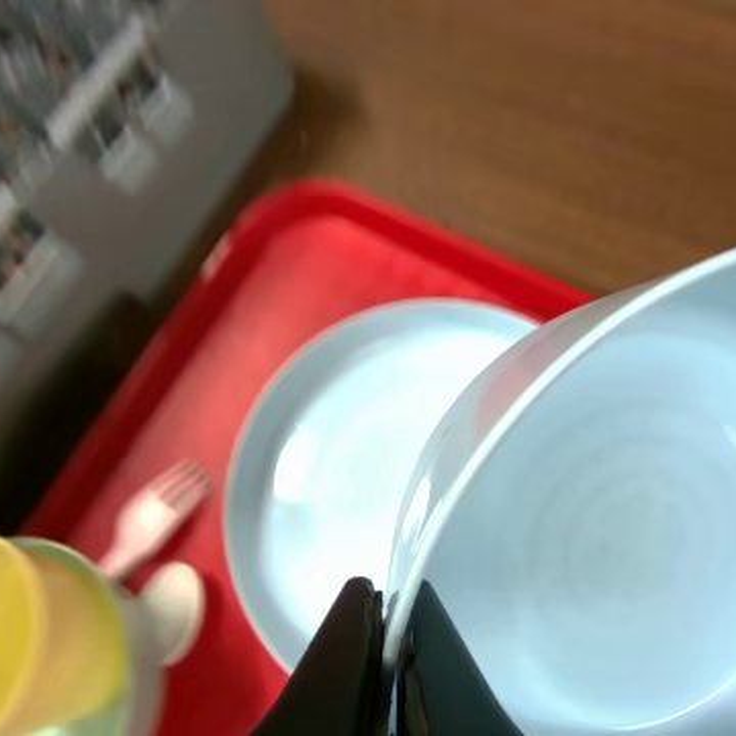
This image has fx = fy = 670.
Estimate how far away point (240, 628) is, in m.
0.30
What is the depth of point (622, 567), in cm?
13.5
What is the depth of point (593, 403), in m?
0.12
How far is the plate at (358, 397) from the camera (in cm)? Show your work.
Physical span ~ 16.3 cm
Edges: (247, 615), (434, 298)
Apparent span = sqrt((434 - 247)**2 + (615 - 298)**2) = 368 px
Depth = focal length * physical span / apparent span = 670 * 16.3 / 368 = 29.7 cm
